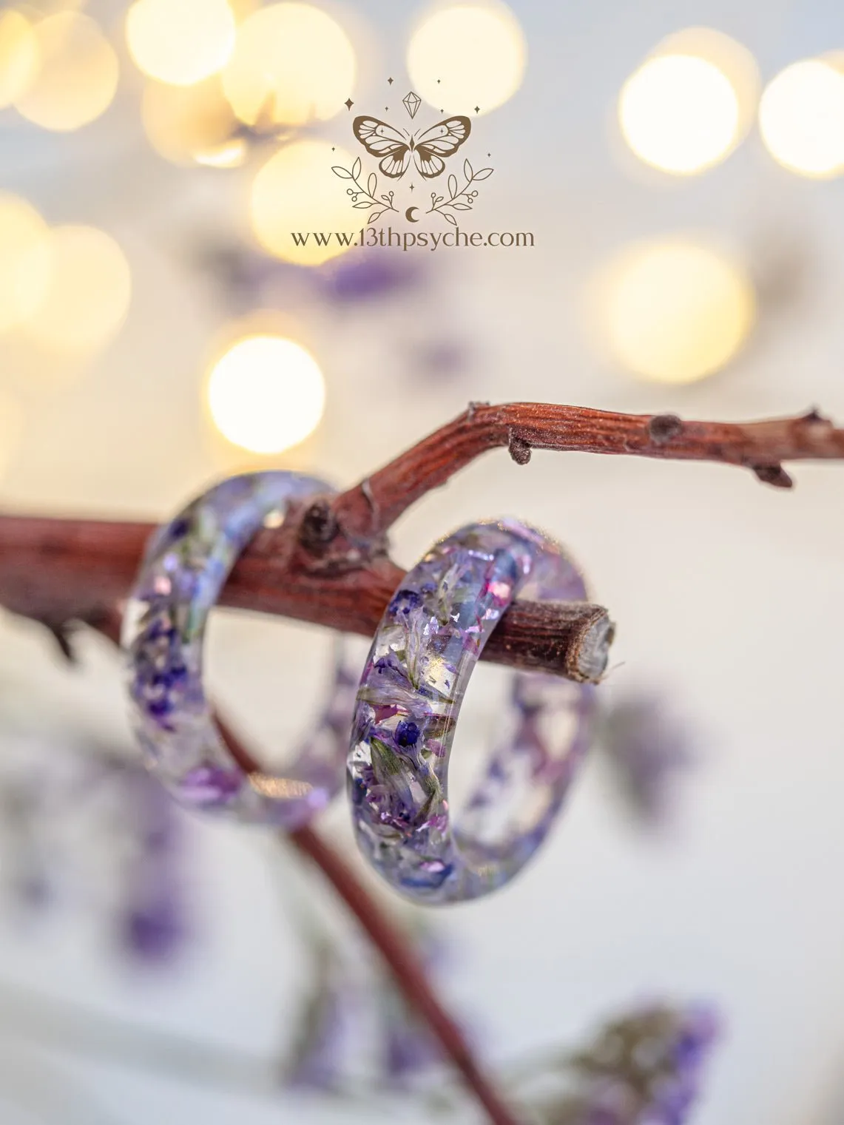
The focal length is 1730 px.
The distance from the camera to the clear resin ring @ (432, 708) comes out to 0.091 m.
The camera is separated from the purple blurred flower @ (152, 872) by 0.157 m.
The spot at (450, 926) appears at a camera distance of 0.151 m.
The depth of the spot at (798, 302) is 0.149 m.
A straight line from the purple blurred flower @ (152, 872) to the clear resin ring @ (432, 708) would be 0.073 m long.
